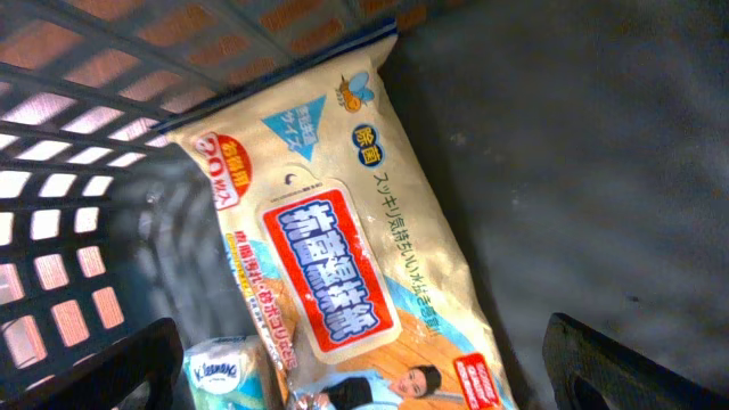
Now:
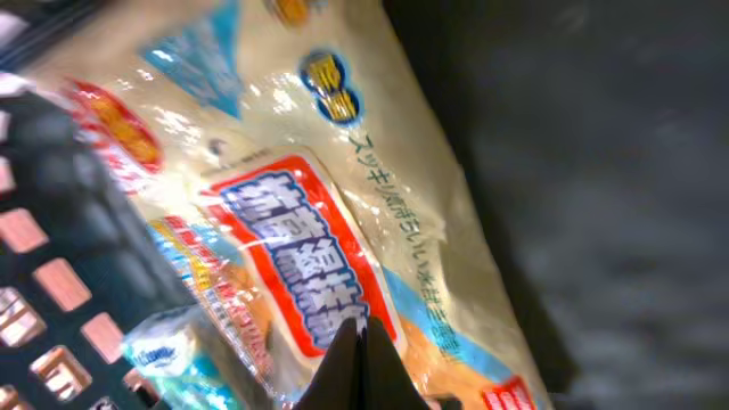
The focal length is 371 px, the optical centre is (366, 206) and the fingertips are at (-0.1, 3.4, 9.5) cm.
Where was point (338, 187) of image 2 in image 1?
[360, 214]
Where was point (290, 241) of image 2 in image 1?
[319, 258]
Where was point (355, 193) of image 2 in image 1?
[371, 216]
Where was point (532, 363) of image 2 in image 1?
[491, 341]
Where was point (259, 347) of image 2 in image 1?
[285, 346]
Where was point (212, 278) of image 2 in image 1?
[256, 287]
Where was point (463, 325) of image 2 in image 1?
[442, 309]
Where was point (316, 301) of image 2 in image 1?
[334, 302]
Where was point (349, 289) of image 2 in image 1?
[359, 293]
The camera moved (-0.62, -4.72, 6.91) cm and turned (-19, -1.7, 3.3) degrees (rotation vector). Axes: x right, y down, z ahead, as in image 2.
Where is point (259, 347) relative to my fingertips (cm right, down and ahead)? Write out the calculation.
In image 1: (285, 346)
Lens distortion: small
Corrected for the turn = (285, 346) rotated by (19, 1.7, -3.3) degrees = (306, 220)
Shift in y = 220 - 347 = -127 px
Pixels from centre = 220 - 206 = 14 px
Depth = (focal length * move down - pixels from centre * move ahead) / shift = (371 * (-4.72) - 14 * 6.91) / (-127) = (-1751.12 - 96.74) / (-127) = -1847.86 / (-127) = 14.6 cm
Right of the camera = (x - centre x) * depth / focal length = (259 - 366) * 14.6 / 371 = -4.2 cm
Down from the camera = (y - centre y) * depth / focal length = (347 - 206) * 14.6 / 371 = 5.5 cm
From the fingertips = (right, down, depth) - fingertips = (-4.2, 5.5, 14.6) - (-0.1, 3.4, 9.5) = (-4.1, 2.1, 5.1) cm
If I closed now, would that point be between the fingertips? no
